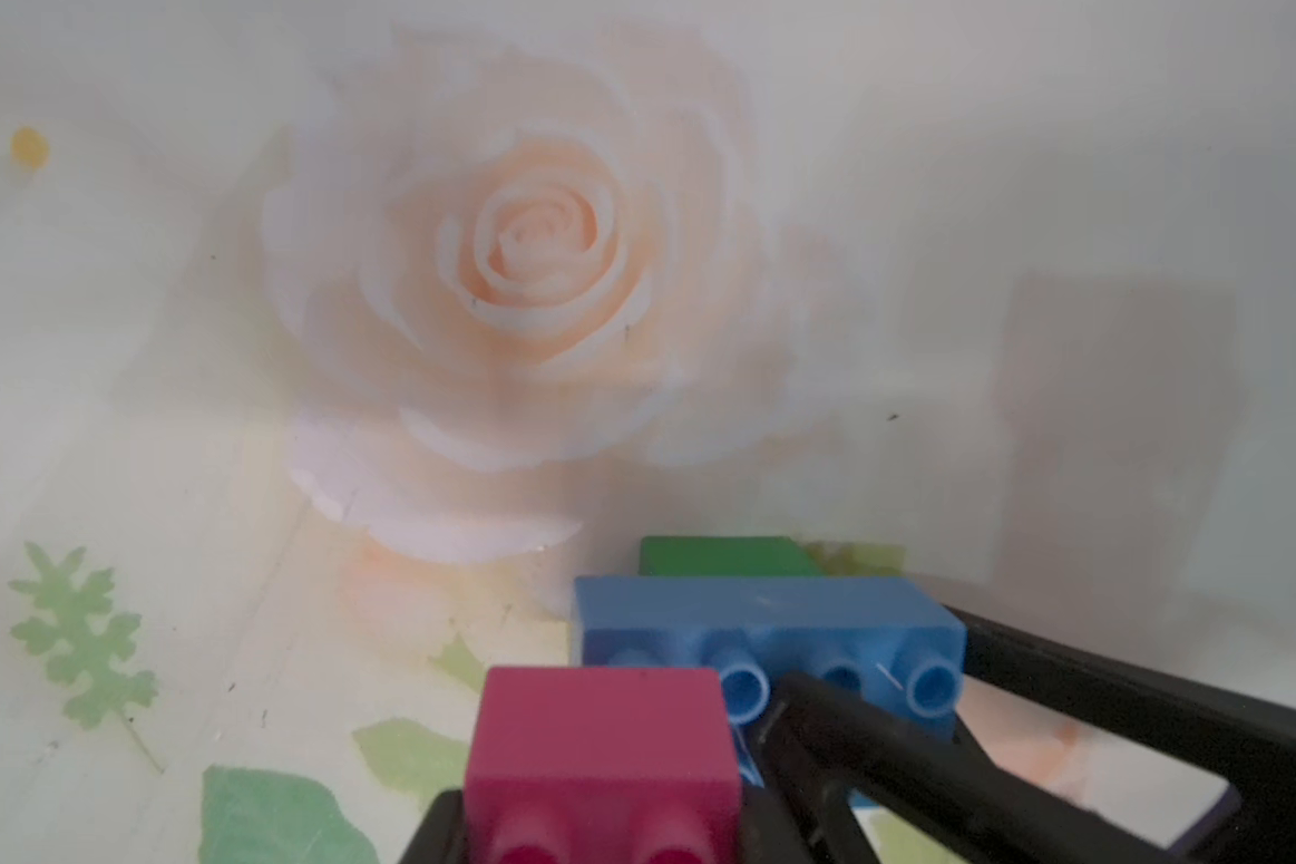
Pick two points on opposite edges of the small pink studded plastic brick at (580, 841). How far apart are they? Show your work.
Physical size ≈ 3.0 cm
Edge pixels: (470, 841), (733, 841)
Size in the image = 733 - 470 = 263 px
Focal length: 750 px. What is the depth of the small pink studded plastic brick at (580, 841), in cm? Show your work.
Depth = focal length · physical size / size in the image = 750 · 3.0 / 263 = 8.6 cm
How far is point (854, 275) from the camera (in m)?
0.15
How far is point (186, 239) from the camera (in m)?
0.14
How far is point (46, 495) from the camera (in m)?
0.14
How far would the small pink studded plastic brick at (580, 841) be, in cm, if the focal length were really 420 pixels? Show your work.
Depth = focal length · physical size / size in the image = 420 · 3.0 / 263 = 4.8 cm
